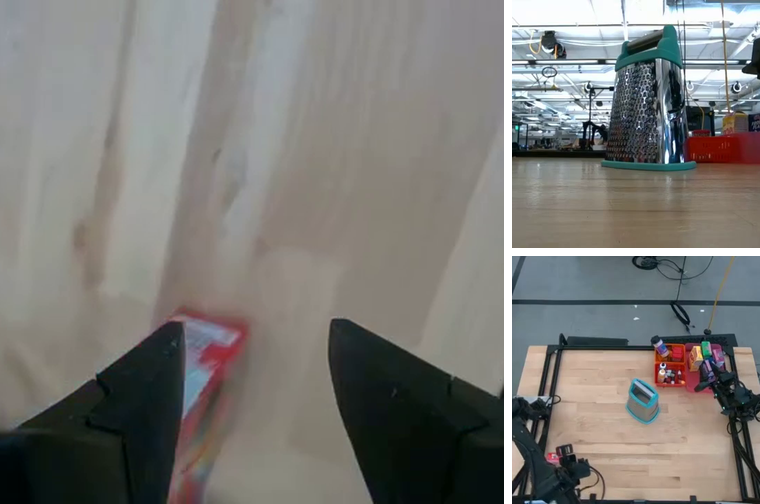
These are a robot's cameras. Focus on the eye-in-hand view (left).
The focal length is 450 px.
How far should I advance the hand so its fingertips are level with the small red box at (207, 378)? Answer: 8.0 cm.
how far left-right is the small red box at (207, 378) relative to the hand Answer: 1.2 cm to the left.
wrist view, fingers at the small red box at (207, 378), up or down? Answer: Down.
